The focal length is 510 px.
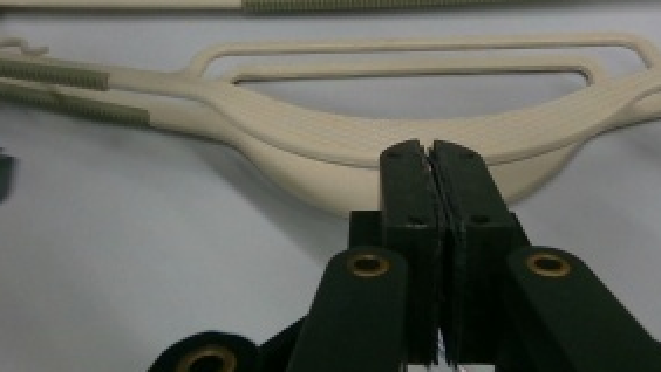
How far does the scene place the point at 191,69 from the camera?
0.710ft

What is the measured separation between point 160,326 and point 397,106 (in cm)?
11.1

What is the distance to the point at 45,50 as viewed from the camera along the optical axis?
233 mm

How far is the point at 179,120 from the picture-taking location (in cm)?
19.6

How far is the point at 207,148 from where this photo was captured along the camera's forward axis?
0.197 m

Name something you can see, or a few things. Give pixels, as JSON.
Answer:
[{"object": "top cream hanger", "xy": [378, 134]}]

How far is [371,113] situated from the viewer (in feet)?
0.638

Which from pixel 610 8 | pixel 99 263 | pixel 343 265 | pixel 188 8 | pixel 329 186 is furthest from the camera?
pixel 188 8

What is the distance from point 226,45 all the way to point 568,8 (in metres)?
0.149

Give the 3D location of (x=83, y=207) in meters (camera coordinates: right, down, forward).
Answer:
(-0.088, 0.007, 0.192)

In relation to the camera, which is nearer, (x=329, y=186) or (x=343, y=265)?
(x=343, y=265)

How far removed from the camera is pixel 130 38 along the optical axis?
23.0cm

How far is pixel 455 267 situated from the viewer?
7.7 centimetres

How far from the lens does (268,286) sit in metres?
0.168

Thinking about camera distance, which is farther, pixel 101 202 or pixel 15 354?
pixel 101 202

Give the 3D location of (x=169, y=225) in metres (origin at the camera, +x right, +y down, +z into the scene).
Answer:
(-0.055, 0.013, 0.184)

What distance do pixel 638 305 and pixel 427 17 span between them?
0.139 meters
